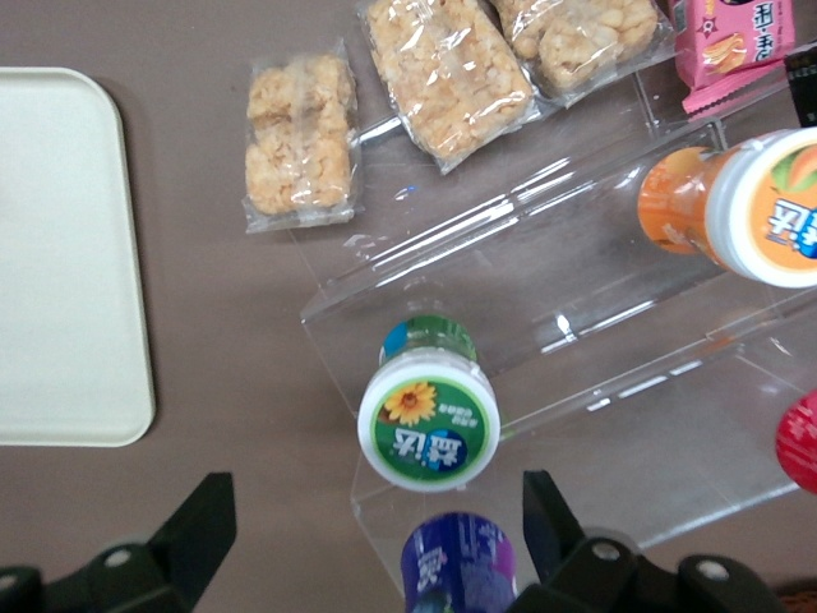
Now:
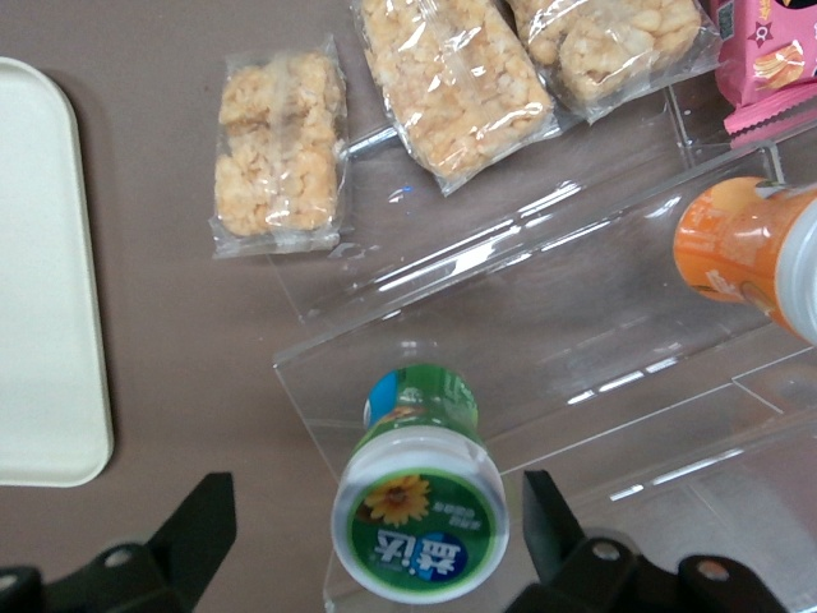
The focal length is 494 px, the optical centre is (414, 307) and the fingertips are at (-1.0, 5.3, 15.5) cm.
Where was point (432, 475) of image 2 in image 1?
[437, 382]
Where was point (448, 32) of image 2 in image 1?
[443, 33]
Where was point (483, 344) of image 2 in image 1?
[479, 297]
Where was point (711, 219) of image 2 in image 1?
[665, 181]
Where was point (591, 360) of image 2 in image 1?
[573, 310]
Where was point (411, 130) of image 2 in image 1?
[413, 119]
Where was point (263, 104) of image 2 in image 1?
[285, 100]
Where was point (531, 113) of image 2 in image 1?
[515, 100]
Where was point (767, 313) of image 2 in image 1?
[706, 252]
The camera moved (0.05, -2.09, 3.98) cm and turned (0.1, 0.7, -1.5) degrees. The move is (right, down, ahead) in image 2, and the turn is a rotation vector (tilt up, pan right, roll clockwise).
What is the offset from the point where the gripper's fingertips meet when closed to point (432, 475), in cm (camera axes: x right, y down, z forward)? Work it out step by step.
Match in image 1: (437, 382)
Lens distortion: small
Corrected for the turn = (437, 382) rotated by (-0.1, -0.7, 1.5) degrees = (429, 383)
Disparity in y = 383 - 475 = -92 px
Pixels from centre = 383 - 307 = 76 px
Depth = (focal length * move down - pixels from centre * move ahead) / disparity = (494 * (-2.09) - 76 * 3.98) / (-92) = (-1032.46 - 302.48) / (-92) = -1334.94 / (-92) = 14.5 cm
Right of the camera = (x - centre x) * depth / focal length = (432 - 414) * 14.5 / 494 = 0.5 cm
Down from the camera = (y - centre y) * depth / focal length = (475 - 307) * 14.5 / 494 = 4.9 cm
From the fingertips = (right, down, depth) - fingertips = (0.5, 4.9, 14.5) - (-1.0, 5.3, 15.5) = (1.5, -0.4, -1.0) cm
Between the fingers? yes
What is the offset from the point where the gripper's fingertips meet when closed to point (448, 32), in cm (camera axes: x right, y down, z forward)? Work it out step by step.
Match in image 1: (443, 33)
Lens distortion: small
Corrected for the turn = (443, 33) rotated by (-0.1, -0.7, 1.5) degrees = (444, 35)
Disparity in x = 444 - 448 = -4 px, too small to triangulate
Estimated depth ~ 24.1 cm
Right of the camera ~ 1.7 cm
Down from the camera ~ -13.6 cm
From the fingertips = (right, down, depth) - fingertips = (1.7, -13.6, 24.1) - (-1.0, 5.3, 15.5) = (2.7, -18.9, 8.6) cm
Between the fingers? no
